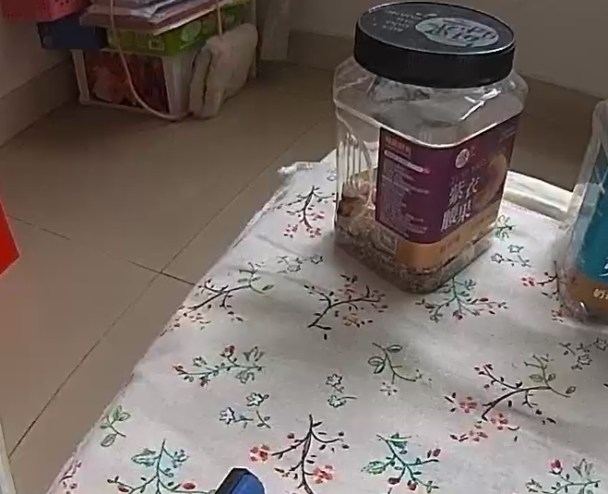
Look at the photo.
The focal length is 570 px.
Behind the spot at pixel (202,269), at a greater camera distance, sits the spot at pixel (66,9), by 20.6 cm.
Between the spot at pixel (280,10) and the spot at pixel (517,234), the greater distance from the camera belongs to the spot at pixel (280,10).
The spot at pixel (266,420) sits 30.0 cm from the camera.
The direct distance between the spot at pixel (89,379) and the spot at pixel (517,234) works out to 52.6 cm.
Between the spot at pixel (89,379) and the spot at pixel (178,79), the one that lies farther from the camera is the spot at pixel (178,79).
